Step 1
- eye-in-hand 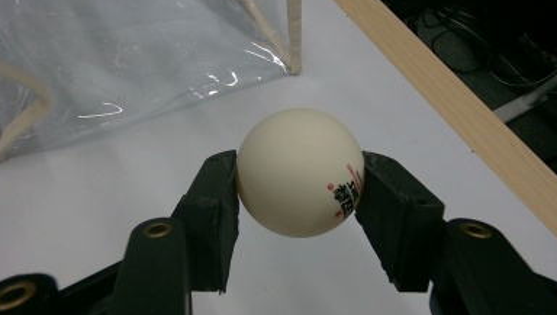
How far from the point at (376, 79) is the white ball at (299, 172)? about 27 cm
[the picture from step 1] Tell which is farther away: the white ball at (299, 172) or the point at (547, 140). the point at (547, 140)
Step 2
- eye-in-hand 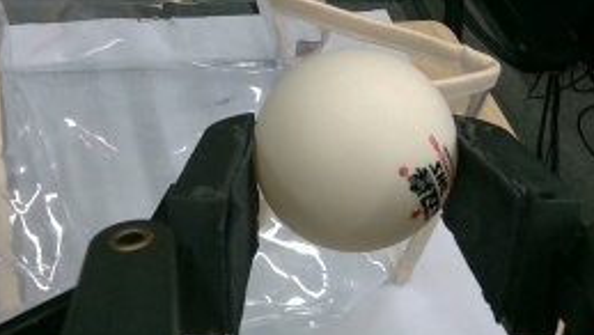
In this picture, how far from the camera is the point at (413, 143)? about 8 cm
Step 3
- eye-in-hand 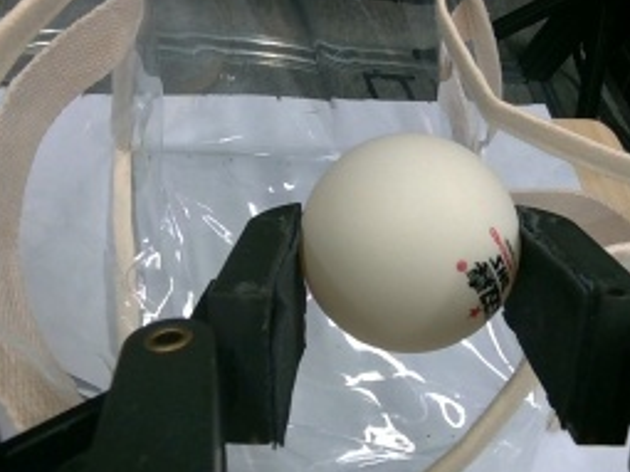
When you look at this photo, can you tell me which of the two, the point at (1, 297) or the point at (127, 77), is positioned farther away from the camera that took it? the point at (127, 77)
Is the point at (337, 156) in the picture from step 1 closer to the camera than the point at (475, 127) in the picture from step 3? yes
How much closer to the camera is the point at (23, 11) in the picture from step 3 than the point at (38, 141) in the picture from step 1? 8 cm
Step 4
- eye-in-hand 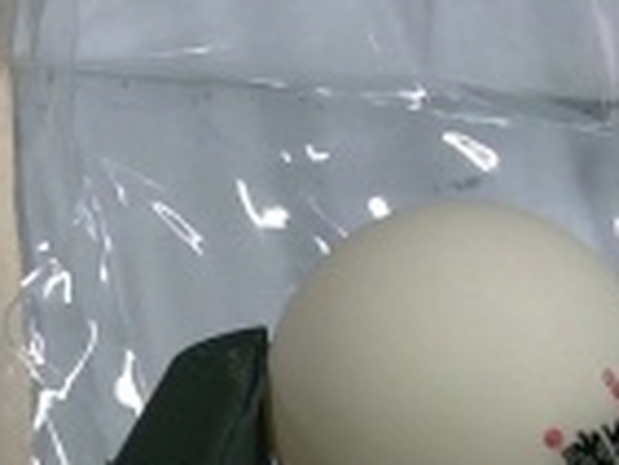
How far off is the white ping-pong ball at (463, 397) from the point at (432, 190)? about 26 cm
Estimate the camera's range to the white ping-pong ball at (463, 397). about 8 cm
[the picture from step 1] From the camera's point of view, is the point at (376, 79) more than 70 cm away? no
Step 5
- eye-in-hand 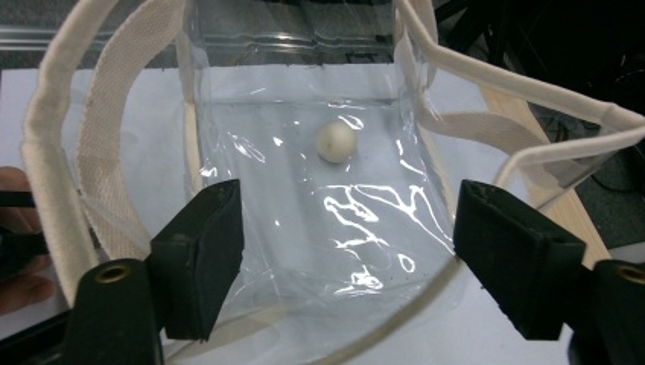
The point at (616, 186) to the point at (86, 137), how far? about 171 cm
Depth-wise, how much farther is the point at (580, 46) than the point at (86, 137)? about 103 cm
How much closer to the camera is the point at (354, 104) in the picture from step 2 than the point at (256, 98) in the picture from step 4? 25 cm
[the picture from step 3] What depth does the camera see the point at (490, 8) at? about 146 cm
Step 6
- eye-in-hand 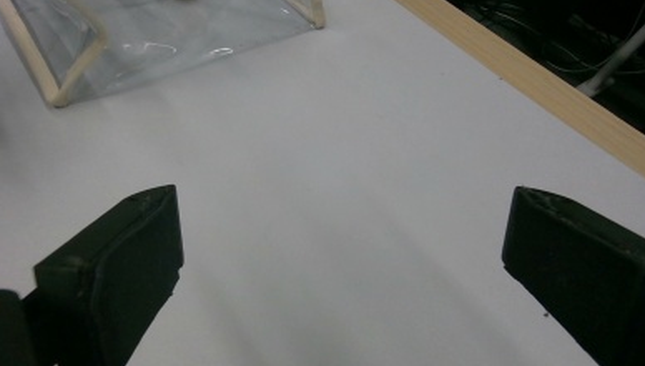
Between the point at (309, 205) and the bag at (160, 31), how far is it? about 22 cm
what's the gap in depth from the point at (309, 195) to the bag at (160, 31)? about 8 cm
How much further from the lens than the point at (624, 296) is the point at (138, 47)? about 24 cm
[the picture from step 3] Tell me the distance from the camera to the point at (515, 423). about 32 cm
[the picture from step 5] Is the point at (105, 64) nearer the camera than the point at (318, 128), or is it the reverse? the point at (105, 64)
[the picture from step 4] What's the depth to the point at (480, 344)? about 8 cm
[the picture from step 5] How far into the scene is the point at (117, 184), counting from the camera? about 15 cm
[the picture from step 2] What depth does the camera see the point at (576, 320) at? about 7 cm
